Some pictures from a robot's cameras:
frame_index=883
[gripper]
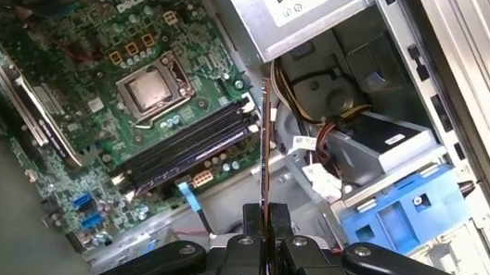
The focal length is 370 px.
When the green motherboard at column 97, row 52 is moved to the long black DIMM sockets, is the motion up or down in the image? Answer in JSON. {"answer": "down"}
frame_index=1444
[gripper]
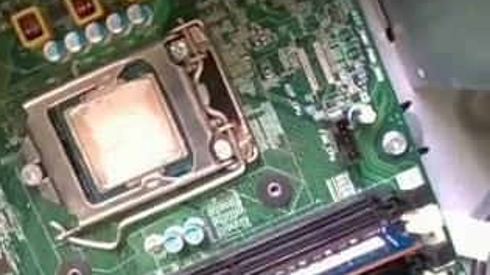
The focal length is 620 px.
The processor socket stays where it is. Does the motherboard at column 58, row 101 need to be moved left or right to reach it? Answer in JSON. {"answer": "right"}
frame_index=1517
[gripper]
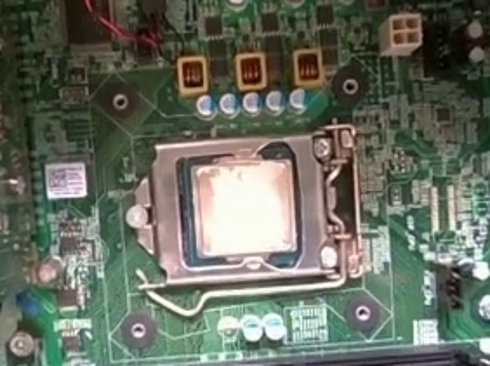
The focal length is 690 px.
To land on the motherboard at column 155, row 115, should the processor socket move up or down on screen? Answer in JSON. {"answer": "up"}
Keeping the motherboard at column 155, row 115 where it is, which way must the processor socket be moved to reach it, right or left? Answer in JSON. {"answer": "left"}
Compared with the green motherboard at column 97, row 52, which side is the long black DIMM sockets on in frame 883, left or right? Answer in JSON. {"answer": "right"}
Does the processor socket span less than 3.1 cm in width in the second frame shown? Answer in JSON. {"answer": false}
